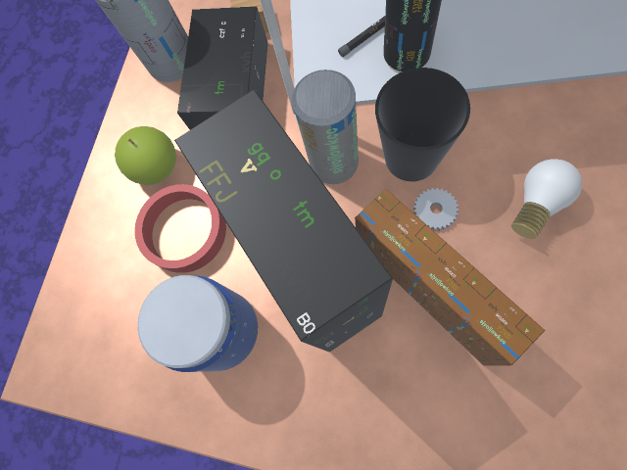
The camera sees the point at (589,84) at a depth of 0.50 m.
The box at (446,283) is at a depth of 0.37 m.
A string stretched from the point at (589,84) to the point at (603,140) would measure 0.07 m.
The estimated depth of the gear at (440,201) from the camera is 0.47 m.
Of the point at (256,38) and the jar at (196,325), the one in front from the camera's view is the jar at (196,325).
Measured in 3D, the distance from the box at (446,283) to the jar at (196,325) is 0.20 m.
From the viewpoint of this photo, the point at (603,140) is 0.48 m away.
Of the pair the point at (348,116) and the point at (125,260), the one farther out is the point at (125,260).
